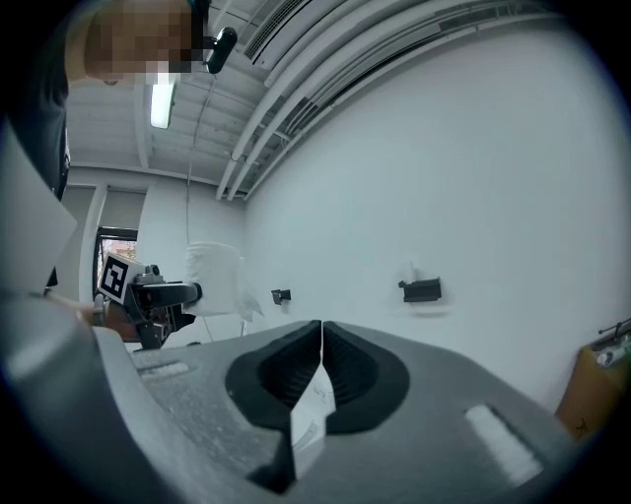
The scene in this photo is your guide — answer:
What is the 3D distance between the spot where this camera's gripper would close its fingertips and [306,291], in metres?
1.130

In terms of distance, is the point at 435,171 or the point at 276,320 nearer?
the point at 435,171

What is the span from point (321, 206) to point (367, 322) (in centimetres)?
87.2

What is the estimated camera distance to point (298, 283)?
127.2 cm

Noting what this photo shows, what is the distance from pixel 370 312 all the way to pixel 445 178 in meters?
0.807

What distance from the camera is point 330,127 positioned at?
1.110 metres

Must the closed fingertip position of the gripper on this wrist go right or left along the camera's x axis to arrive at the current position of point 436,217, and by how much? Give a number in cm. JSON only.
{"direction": "right", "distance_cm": 56.3}

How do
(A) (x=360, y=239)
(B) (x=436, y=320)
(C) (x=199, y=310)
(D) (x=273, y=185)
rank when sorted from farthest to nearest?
(D) (x=273, y=185) > (A) (x=360, y=239) > (B) (x=436, y=320) > (C) (x=199, y=310)

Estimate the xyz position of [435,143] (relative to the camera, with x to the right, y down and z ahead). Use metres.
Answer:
(0.607, -0.545, 0.546)

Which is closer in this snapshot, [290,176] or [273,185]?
[290,176]

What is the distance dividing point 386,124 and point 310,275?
1216 mm

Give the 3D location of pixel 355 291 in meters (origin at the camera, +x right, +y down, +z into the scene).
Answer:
(0.235, 0.261, 0.875)

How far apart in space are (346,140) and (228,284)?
1238 mm

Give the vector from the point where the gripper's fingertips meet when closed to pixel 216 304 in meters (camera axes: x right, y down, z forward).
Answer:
(-0.145, 0.031, 0.086)

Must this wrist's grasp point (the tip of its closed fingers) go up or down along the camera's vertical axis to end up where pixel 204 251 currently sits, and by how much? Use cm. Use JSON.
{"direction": "up", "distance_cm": 5.0}

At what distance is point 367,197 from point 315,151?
0.762m

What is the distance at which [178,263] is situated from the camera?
161.0cm

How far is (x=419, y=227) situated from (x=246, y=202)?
2560 mm

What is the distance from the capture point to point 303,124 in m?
1.274

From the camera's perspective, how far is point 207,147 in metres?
1.566

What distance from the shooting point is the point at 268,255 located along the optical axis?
1675 mm

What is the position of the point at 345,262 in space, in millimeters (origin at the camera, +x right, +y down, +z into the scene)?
(184, 84, 942)

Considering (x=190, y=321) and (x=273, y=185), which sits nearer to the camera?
(x=190, y=321)

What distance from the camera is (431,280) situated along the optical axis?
541mm

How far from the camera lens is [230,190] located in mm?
2023

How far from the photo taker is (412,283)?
0.579 m

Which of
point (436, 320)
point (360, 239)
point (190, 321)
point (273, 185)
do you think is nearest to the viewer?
point (190, 321)
